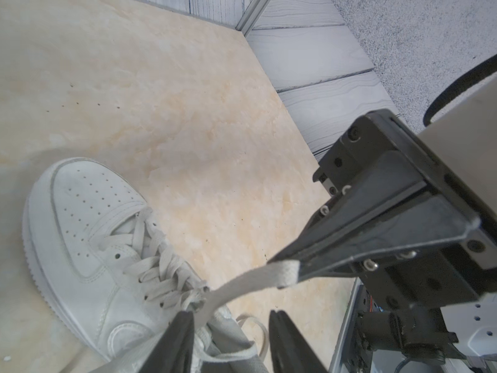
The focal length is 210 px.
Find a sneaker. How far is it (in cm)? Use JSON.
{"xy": [116, 284], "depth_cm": 15.5}
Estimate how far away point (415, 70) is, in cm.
48.9
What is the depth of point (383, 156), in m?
0.098
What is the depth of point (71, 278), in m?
0.156
